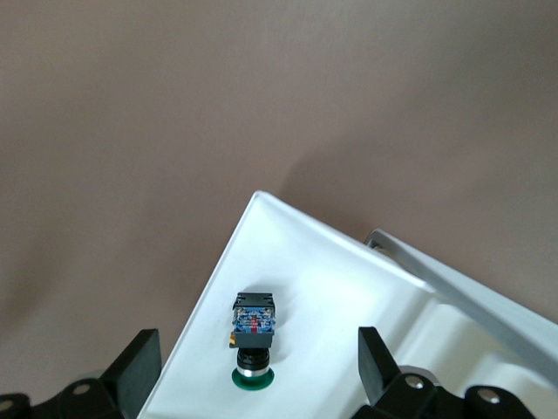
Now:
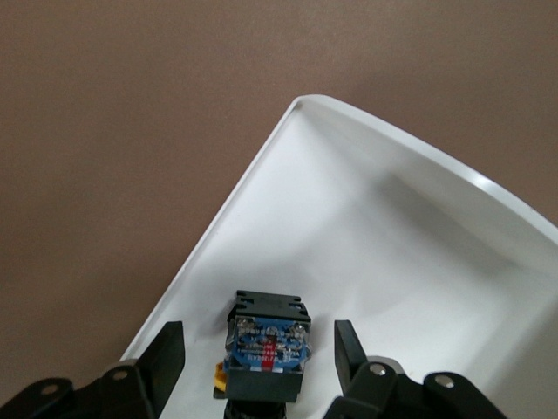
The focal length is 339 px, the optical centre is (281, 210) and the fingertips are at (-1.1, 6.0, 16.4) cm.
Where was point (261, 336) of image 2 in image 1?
[249, 316]
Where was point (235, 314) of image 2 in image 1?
[235, 306]
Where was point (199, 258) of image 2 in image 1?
[217, 278]
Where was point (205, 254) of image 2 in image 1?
[220, 276]
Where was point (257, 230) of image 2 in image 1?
[245, 261]
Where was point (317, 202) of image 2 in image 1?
[275, 244]
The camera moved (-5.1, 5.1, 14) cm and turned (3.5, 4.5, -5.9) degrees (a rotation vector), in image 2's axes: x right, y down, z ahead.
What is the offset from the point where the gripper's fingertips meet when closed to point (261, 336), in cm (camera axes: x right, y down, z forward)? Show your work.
Match in image 1: (249, 316)
Lens distortion: small
Without the rotation = (249, 316) rotated by (-3.5, -4.5, 5.9) degrees = (209, 335)
Disparity in x = 209 - 261 = -52 px
Pixels from centre = 209 - 281 = -72 px
Depth = (focal length · move right - pixels from centre · move ahead) / disparity = (339 · (-5.1) - (-72) · 14) / (-52) = (-1728.9 - (-1008)) / (-52) = -720.9 / (-52) = 13.9 cm
Right of the camera = (x - centre x) · depth / focal length = (261 - 281) · 13.9 / 339 = -0.8 cm
Down from the camera = (y - centre y) · depth / focal length = (336 - 210) · 13.9 / 339 = 5.2 cm
From the fingertips = (right, down, depth) - fingertips = (-0.8, 5.2, 13.9) - (-1.1, 6.0, 16.4) = (0.3, -0.8, -2.5) cm
Between the fingers? maybe
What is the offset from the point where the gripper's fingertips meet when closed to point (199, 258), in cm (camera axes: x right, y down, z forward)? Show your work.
Match in image 1: (217, 278)
Lens distortion: small
Without the rotation = (217, 278) rotated by (-3.5, -4.5, 5.9) degrees = (180, 293)
Disparity in y = 293 - 258 = 35 px
Pixels from centre = 293 - 210 = 83 px
Depth = (focal length · move down - pixels from centre · move ahead) / disparity = (339 · 5.1 - 83 · 14) / 35 = (1728.9 - 1162) / 35 = 566.9 / 35 = 16.2 cm
Right of the camera = (x - centre x) · depth / focal length = (199 - 281) · 16.2 / 339 = -3.9 cm
Down from the camera = (y - centre y) · depth / focal length = (258 - 210) · 16.2 / 339 = 2.3 cm
From the fingertips = (right, down, depth) - fingertips = (-3.9, 2.3, 16.2) - (-1.1, 6.0, 16.4) = (-2.8, -3.7, -0.2) cm
Between the fingers? no
